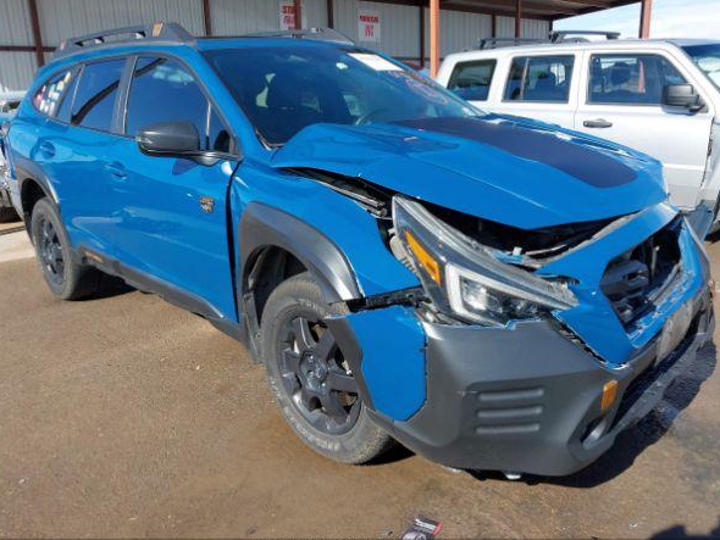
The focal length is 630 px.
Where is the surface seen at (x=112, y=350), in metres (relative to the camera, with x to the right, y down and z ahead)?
(-1.58, 0.51, 4.03)

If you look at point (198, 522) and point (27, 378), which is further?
point (27, 378)

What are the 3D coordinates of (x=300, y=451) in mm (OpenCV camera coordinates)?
(-262, 804, 2805)

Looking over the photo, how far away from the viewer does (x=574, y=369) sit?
6.27 ft

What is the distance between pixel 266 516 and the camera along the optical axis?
2.41 m

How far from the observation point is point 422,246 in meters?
2.05

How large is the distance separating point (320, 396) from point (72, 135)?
273cm

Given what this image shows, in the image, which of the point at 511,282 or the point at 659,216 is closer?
the point at 511,282

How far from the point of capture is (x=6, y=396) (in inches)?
136

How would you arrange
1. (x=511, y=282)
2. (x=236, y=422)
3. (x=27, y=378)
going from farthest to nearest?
(x=27, y=378) > (x=236, y=422) > (x=511, y=282)

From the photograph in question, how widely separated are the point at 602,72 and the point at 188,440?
5.27 metres

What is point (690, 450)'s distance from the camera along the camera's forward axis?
2.72 m

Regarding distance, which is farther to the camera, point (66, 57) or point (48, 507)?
point (66, 57)

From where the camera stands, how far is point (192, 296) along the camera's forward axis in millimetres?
3267

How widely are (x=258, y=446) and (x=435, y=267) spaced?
4.50 feet

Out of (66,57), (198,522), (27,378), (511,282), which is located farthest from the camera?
(66,57)

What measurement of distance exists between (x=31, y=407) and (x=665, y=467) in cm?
308

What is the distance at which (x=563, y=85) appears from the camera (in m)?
6.40

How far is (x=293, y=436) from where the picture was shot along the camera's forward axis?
2.93 meters

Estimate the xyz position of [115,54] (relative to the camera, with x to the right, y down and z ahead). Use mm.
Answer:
(-1534, -1354, 3934)

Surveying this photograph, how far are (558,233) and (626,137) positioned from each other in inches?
166

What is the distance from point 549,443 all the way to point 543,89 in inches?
211

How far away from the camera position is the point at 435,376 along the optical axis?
1964 millimetres
